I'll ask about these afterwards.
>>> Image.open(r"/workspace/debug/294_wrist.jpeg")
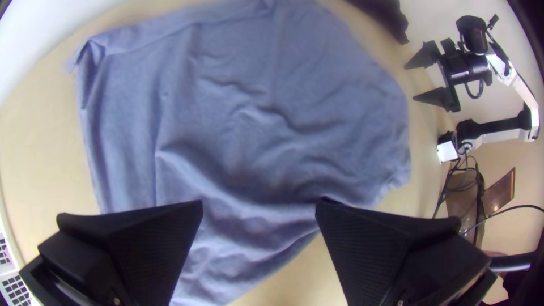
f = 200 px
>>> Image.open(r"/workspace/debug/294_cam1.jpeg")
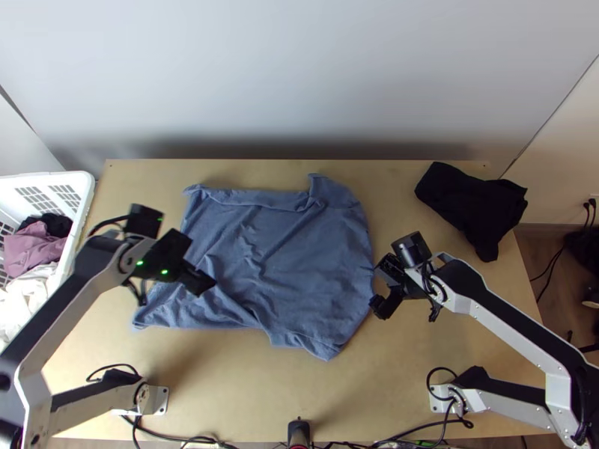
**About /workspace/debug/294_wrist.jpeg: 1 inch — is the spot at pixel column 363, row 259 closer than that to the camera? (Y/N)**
N

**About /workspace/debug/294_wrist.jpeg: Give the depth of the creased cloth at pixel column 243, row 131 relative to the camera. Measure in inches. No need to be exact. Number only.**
9

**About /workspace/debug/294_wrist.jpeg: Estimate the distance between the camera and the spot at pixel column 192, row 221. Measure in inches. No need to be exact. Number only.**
4

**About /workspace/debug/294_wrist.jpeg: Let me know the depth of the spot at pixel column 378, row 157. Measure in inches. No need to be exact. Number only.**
11

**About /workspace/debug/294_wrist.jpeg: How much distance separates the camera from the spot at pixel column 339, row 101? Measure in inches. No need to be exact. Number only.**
11

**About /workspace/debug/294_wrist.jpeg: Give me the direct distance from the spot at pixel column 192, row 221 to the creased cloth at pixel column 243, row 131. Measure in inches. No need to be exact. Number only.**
6

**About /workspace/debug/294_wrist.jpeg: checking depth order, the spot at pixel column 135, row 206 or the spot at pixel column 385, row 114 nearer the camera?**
spot at pixel column 135, row 206

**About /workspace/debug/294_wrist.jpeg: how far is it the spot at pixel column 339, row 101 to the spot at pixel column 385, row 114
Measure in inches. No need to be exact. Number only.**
5

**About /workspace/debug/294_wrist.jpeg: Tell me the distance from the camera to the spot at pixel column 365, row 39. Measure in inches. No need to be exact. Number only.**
14

